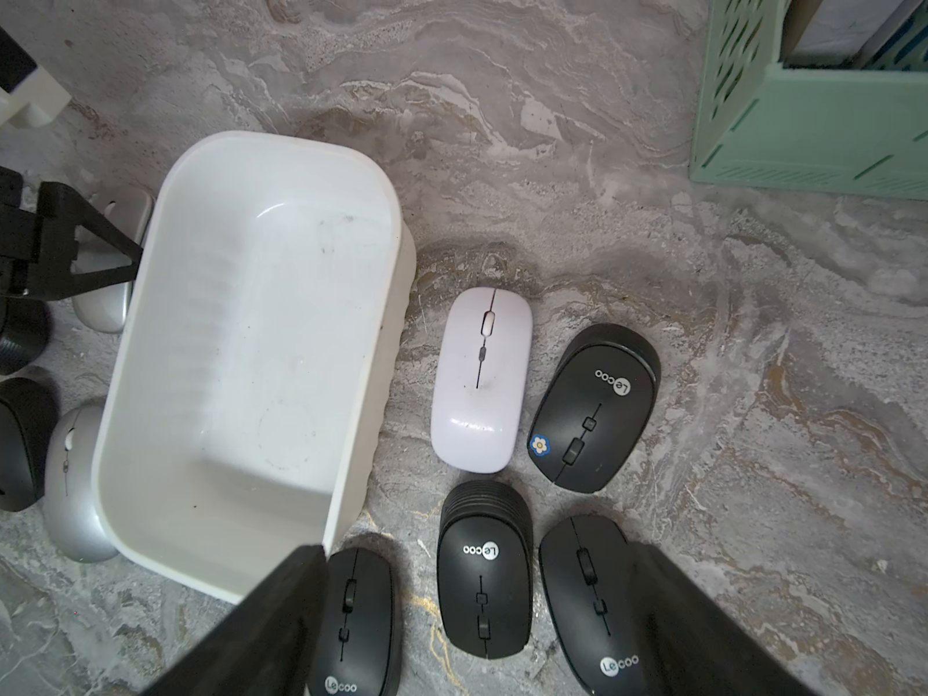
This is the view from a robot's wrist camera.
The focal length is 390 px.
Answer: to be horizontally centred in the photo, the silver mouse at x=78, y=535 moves right.
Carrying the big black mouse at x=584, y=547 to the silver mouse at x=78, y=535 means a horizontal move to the left in the frame.
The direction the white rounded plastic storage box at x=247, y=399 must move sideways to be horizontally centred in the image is right.
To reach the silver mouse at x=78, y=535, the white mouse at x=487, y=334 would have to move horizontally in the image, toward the left.
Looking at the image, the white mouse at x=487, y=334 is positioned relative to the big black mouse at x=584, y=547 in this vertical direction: up.
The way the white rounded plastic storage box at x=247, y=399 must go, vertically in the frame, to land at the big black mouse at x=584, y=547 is down.
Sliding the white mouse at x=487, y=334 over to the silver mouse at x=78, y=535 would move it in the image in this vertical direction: down.
